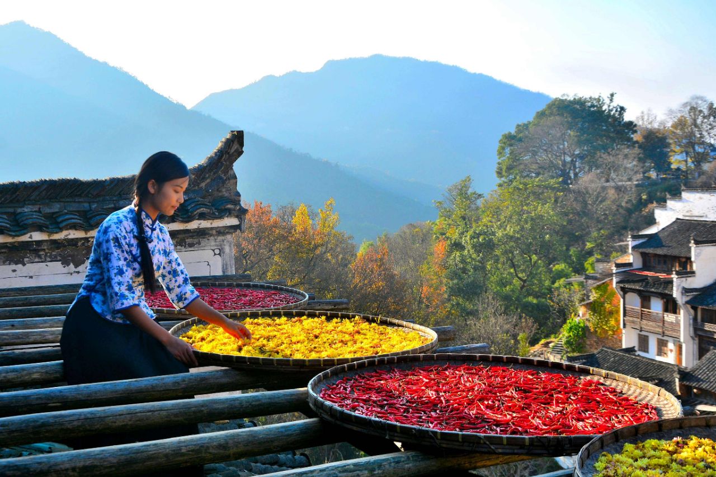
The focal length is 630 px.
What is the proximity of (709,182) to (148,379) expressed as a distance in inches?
1662

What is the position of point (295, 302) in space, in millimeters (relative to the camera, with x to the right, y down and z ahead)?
(-494, 505, 4969)

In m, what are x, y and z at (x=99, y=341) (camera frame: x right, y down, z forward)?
(-1.19, 0.47, 2.89)

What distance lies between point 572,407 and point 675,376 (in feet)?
63.5

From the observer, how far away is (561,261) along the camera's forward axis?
37406 millimetres

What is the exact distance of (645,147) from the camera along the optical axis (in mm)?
45031

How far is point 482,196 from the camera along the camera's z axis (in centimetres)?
4631

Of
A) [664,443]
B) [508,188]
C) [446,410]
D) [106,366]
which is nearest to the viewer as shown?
[664,443]

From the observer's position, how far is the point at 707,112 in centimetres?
4281

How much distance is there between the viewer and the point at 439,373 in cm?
269

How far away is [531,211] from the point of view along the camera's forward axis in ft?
128

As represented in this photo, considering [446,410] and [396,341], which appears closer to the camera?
[446,410]

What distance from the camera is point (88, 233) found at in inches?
293

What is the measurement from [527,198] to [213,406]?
1651 inches

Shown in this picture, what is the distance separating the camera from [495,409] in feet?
7.18

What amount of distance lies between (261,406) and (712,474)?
5.05 ft

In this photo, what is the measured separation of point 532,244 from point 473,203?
9.94 metres

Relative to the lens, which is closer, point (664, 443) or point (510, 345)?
point (664, 443)

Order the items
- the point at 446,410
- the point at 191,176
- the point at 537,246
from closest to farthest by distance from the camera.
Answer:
the point at 446,410 → the point at 191,176 → the point at 537,246

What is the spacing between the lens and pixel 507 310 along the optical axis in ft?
110

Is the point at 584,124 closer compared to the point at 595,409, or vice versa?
the point at 595,409

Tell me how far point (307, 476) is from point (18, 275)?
21.6ft

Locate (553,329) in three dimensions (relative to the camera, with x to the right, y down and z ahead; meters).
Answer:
(10.26, 4.79, 32.91)
